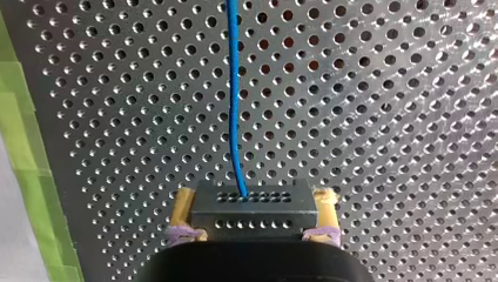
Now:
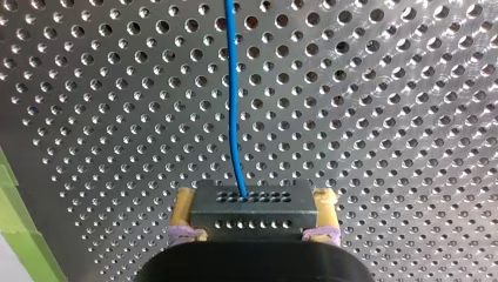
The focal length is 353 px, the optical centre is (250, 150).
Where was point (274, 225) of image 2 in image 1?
moved
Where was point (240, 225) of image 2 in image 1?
moved
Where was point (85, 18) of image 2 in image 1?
[156, 170]
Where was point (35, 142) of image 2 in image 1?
[104, 250]
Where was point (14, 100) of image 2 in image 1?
[94, 221]
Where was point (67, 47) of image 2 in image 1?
[140, 187]
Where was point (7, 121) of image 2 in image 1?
[86, 236]
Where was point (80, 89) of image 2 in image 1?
[145, 215]
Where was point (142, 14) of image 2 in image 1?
[196, 168]
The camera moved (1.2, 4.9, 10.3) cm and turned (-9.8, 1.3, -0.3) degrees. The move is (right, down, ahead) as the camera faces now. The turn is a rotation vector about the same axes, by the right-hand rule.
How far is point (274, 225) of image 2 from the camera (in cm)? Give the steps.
In image 1: it moved, so can't triangulate
Estimated depth ≈ 11.2 cm
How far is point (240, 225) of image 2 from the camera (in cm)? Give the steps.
In image 1: it moved, so can't triangulate
Estimated depth ≈ 11.3 cm
